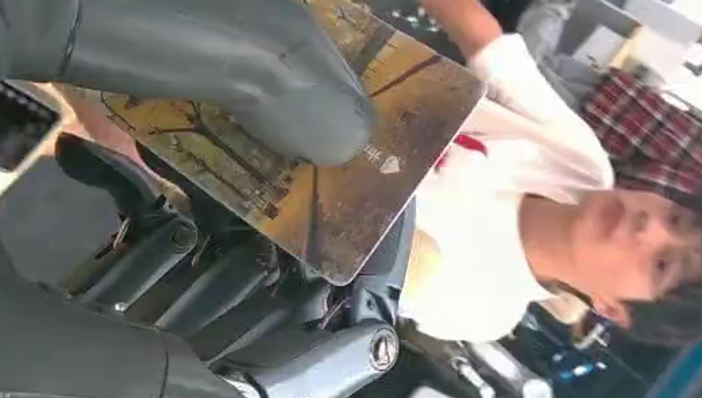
<question>How far into the scene is the surface at (x=701, y=173), counting from the camera?
(A) 0.98 metres (B) 2.04 metres</question>
<answer>(B)</answer>
<question>How far into the scene is the surface at (x=674, y=135), counting from the camera?
(A) 3.02 metres (B) 1.01 metres (C) 2.10 metres (D) 1.46 metres</question>
<answer>(C)</answer>
<question>How far into the scene is the surface at (x=620, y=53), counting from the camera?
(A) 0.41 metres (B) 1.43 metres (C) 0.77 metres (D) 2.66 metres</question>
<answer>(D)</answer>
<question>How far into the scene is the surface at (x=492, y=391), counting from the camera?
(A) 2.66 metres (B) 1.87 metres</question>
<answer>(B)</answer>
<question>How far into the scene is the surface at (x=407, y=383), counting from the camera?
(A) 1.87 metres (B) 0.89 metres</question>
<answer>(A)</answer>
<question>How far into the scene is the surface at (x=544, y=169), counting from the camera?
(A) 2.15 metres (B) 3.47 metres (C) 1.34 metres (D) 0.83 metres</question>
<answer>(D)</answer>
<question>The surface at (x=492, y=391) from the surface at (x=701, y=173), distance?
(A) 2.16 metres (B) 1.07 metres</question>
<answer>(B)</answer>
<question>What distance is there between the surface at (x=544, y=169) and the surface at (x=620, y=53)?
(A) 1.30 metres (B) 2.15 metres</question>
<answer>(B)</answer>
